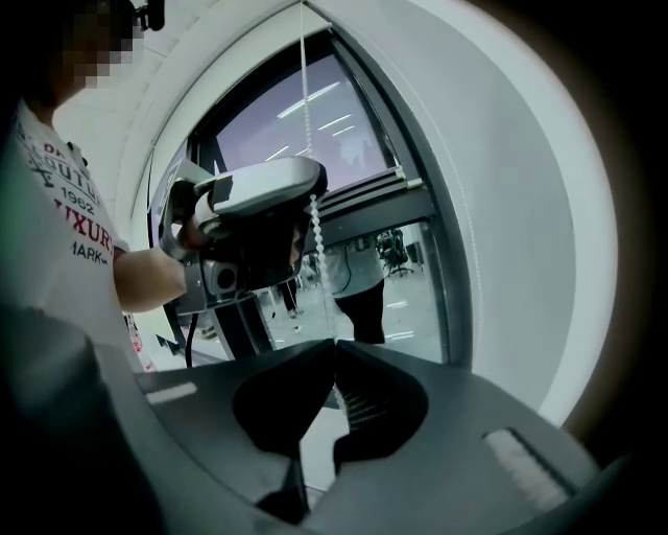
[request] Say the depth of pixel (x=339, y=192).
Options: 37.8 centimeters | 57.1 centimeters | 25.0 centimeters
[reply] 37.8 centimeters
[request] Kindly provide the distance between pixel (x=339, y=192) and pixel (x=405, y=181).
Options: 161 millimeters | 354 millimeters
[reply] 161 millimeters
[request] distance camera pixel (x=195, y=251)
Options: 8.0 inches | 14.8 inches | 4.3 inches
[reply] 4.3 inches
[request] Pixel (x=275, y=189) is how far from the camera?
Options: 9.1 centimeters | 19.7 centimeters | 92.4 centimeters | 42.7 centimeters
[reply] 9.1 centimeters
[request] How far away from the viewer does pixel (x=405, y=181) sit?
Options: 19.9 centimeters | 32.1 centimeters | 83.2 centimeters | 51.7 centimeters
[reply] 32.1 centimeters
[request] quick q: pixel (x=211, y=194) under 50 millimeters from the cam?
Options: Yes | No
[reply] No
